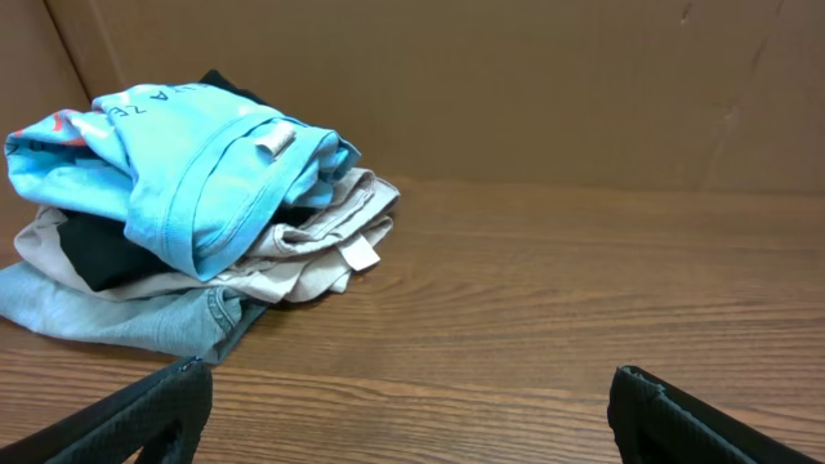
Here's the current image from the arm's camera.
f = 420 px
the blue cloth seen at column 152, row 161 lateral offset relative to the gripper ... left: 18.5 cm
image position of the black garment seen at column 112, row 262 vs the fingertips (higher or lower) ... higher
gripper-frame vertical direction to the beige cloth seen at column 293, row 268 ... down
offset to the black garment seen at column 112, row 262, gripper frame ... left: 20.9 cm / down: 7.3 cm / forward: 17.8 cm
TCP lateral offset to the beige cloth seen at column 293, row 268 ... left: 10.0 cm
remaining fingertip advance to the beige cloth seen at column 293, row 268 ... 22.7 cm
